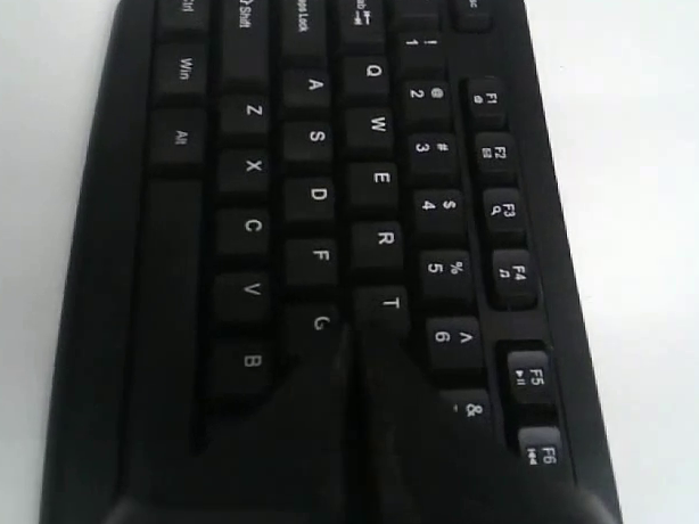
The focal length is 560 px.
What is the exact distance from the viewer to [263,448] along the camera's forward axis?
69mm

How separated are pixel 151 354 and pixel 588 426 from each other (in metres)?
0.116

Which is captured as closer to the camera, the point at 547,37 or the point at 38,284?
the point at 38,284

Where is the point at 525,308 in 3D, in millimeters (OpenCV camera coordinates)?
(50, 13, 160)

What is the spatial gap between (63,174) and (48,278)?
34 millimetres

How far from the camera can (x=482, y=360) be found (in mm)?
151

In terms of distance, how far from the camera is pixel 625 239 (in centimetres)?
18.9

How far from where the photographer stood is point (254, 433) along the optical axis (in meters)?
0.073

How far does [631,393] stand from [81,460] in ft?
0.509

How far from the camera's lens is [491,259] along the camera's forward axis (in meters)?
0.160

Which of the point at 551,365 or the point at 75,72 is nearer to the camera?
the point at 551,365

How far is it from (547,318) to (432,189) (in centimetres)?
4.9

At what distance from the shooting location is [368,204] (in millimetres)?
162

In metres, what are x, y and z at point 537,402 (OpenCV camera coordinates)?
(0.049, 0.036, 0.149)

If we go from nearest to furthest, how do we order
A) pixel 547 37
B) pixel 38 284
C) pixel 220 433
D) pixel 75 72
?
pixel 220 433 → pixel 38 284 → pixel 75 72 → pixel 547 37

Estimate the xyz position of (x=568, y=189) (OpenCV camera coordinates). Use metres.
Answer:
(0.075, -0.025, 0.192)

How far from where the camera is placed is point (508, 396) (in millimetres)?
150

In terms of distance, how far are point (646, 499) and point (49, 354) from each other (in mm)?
175

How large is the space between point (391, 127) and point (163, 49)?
0.249 feet

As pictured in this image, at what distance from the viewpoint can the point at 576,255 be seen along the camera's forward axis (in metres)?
0.185

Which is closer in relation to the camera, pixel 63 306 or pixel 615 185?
pixel 63 306

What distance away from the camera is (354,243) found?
0.159 meters

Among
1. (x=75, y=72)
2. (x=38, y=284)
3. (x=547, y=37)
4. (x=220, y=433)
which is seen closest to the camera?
(x=220, y=433)
